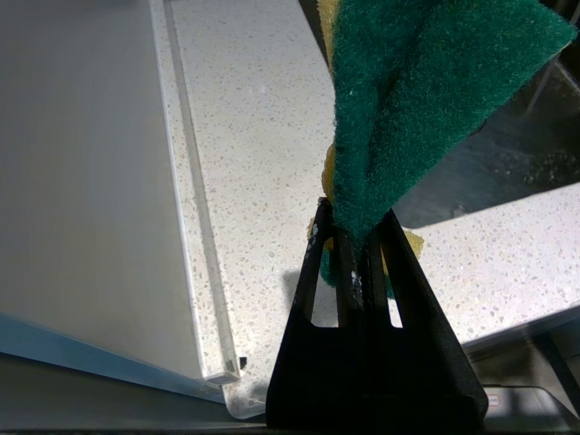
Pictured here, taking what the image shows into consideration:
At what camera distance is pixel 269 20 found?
486 mm

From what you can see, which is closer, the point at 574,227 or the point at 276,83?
the point at 574,227

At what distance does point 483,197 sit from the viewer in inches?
13.60

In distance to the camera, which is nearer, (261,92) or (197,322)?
(197,322)

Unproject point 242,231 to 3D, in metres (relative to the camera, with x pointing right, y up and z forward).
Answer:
(-0.040, -0.012, 0.345)

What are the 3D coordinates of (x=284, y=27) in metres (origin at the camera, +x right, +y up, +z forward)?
(-0.005, 0.230, 0.479)

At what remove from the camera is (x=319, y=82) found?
0.428m

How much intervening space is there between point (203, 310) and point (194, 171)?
0.137 m

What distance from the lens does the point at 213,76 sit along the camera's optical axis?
0.447 meters

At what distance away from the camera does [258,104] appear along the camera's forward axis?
418 millimetres

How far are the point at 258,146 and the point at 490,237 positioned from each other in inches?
9.02

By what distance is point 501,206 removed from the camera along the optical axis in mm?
330

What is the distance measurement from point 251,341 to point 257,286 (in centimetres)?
4.3

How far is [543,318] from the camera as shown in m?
0.288

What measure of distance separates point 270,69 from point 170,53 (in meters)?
0.122

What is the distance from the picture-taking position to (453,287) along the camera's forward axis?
302mm
